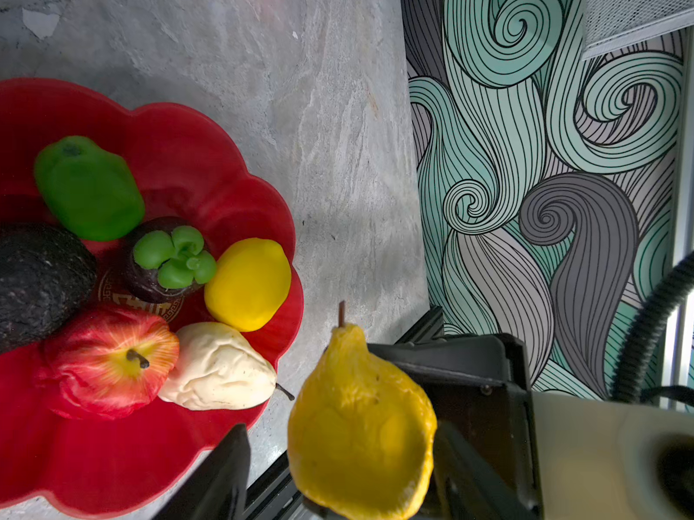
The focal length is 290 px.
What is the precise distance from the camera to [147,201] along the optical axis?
0.758ft

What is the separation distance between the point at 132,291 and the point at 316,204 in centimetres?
23.5

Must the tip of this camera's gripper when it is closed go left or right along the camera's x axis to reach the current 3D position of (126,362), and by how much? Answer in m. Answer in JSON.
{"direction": "left", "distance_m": 0.126}

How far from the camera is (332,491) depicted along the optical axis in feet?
0.29

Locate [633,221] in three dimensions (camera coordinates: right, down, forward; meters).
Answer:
(0.491, -0.061, 0.511)

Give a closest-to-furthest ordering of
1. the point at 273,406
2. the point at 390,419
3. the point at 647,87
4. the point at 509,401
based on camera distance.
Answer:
1. the point at 390,419
2. the point at 509,401
3. the point at 273,406
4. the point at 647,87

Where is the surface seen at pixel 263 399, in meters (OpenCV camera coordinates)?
(-0.069, 0.107, 0.236)

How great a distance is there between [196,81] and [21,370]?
0.24 metres

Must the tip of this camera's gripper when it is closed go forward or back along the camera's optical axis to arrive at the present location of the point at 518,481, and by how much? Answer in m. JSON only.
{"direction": "forward", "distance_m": 0.026}

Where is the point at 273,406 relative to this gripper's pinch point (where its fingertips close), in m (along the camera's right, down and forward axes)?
(-0.081, 0.104, 0.236)

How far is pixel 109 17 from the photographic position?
8.55 inches

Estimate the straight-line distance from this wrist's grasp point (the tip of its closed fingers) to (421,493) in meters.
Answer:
0.03

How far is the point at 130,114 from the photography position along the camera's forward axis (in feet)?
0.61

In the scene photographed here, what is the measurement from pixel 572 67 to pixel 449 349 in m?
0.62

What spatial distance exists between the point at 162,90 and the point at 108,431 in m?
0.25

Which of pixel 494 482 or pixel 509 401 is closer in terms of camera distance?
pixel 494 482

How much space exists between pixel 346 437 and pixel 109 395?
0.485ft

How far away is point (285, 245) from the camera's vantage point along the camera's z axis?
0.947 feet

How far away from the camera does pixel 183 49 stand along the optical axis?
25.9cm

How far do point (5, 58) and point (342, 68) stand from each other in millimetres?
357

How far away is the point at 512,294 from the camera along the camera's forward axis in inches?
25.52

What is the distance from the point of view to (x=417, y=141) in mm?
696

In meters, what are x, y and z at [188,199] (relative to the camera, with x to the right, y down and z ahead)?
(-0.136, -0.049, 0.250)

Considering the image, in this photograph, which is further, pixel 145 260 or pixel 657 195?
pixel 657 195

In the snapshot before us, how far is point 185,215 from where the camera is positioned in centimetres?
25.2

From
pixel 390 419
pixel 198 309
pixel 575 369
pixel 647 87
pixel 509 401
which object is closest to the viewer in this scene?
pixel 390 419

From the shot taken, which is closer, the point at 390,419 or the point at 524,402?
the point at 390,419
